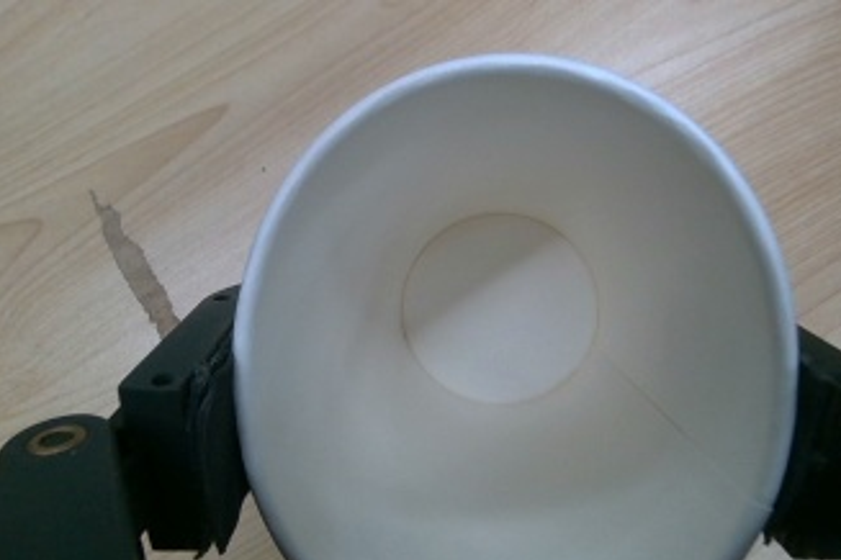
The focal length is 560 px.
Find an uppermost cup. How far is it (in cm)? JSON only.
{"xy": [518, 322], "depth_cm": 13.0}
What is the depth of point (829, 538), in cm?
7.4
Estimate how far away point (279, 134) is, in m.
0.186
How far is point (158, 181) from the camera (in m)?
0.184
